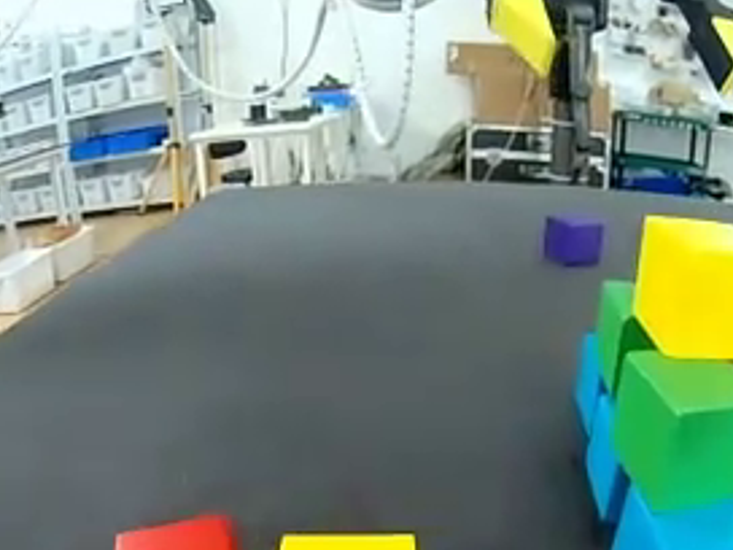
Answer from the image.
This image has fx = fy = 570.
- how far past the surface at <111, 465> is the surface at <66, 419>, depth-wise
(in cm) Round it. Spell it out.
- Three centimetres.
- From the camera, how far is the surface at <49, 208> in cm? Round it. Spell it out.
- Four hundred thirty-eight centimetres.
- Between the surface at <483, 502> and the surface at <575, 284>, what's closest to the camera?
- The surface at <483, 502>.
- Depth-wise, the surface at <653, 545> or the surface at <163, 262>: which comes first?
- The surface at <653, 545>.
